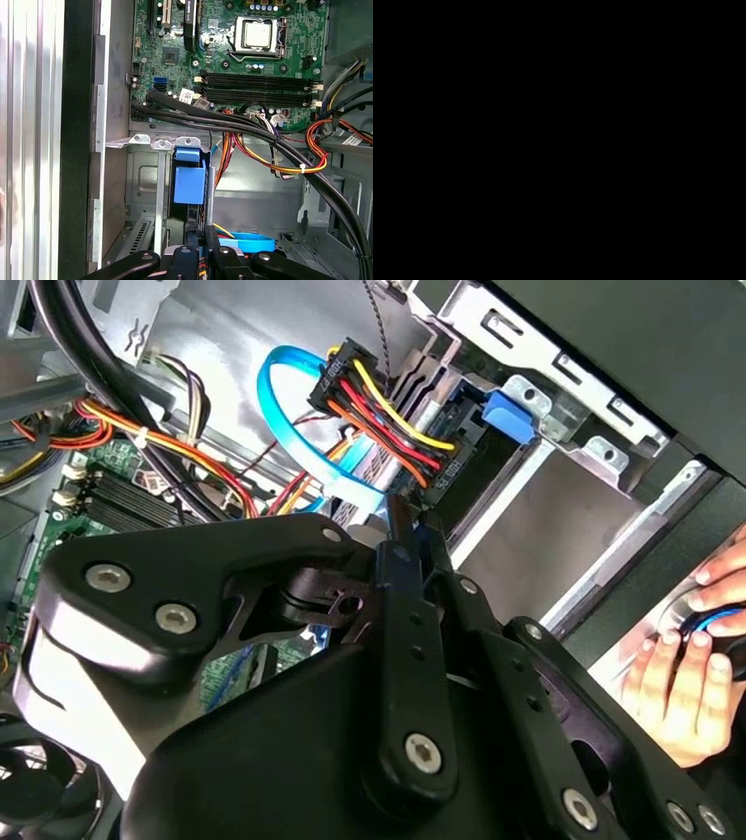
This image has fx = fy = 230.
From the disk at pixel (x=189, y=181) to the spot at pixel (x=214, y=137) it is 11.2cm.
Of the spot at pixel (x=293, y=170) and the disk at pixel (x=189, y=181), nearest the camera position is the disk at pixel (x=189, y=181).
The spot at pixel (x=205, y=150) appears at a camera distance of 17.1cm.
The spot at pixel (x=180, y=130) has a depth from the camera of 31.1cm.
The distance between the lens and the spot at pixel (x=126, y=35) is 27.5cm.
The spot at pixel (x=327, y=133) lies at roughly 29.1cm from the camera.
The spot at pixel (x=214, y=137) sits 26.8cm from the camera.
